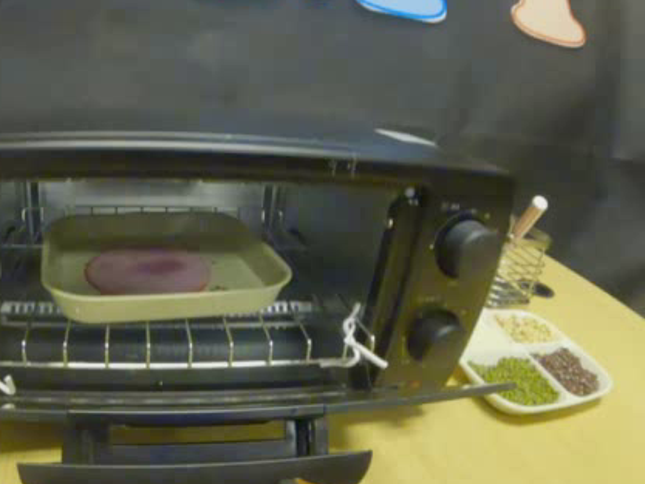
Looking at this photo, is the black electric oven at (181, 177) farther from the camera than the surface at (334, 64)? Answer yes or no.

No

Distance of the door handle at (192, 475) relative to the black electric oven at (181, 177)?

The door handle at (192, 475) lies at a distance from the black electric oven at (181, 177) of about 0.146 meters.

Find the distance between the door handle at (192, 475) and the camera.

Along the camera's viewing axis, the door handle at (192, 475) is 0.140 meters out.

